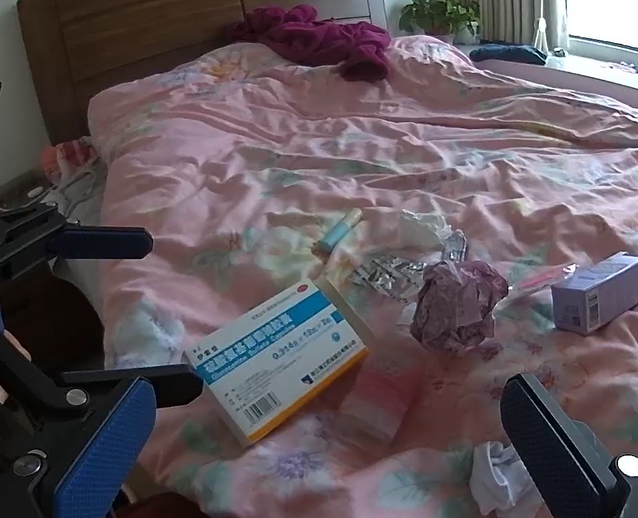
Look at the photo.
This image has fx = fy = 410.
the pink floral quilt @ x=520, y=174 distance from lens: 521mm
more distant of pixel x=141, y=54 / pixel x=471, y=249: Pixel x=141, y=54
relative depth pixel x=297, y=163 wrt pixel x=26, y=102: -334mm
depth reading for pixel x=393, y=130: 744mm
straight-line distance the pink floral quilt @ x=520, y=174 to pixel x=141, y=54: 1104mm
